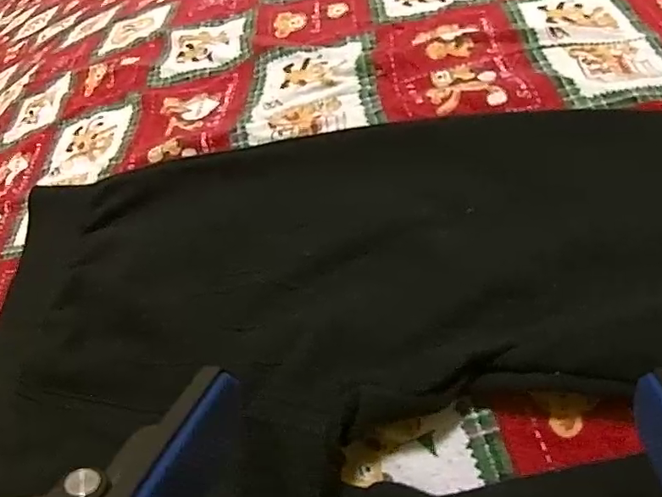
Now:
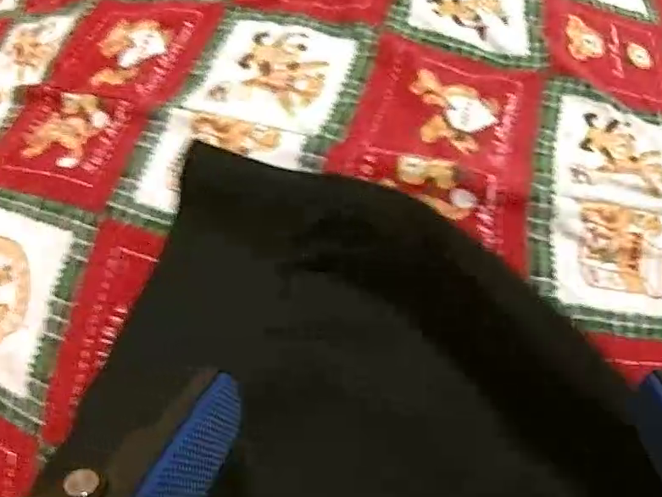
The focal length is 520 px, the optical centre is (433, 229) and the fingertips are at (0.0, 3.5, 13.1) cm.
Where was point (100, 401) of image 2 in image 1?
out of view
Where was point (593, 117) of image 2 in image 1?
[291, 66]
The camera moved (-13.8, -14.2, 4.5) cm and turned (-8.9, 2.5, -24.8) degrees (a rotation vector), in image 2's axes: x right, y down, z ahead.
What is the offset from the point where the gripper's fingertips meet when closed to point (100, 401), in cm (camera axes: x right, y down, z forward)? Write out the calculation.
In image 1: out of view, so can't triangulate
Estimated depth ≈ 15.4 cm
Right of the camera ≈ -12.2 cm
Down from the camera ≈ 6.3 cm
Offset = (right, down, depth) - fingertips = (-12.2, 6.3, 15.4) - (0.0, 3.5, 13.1) = (-12.2, 2.8, 2.3) cm
Between the fingers? no
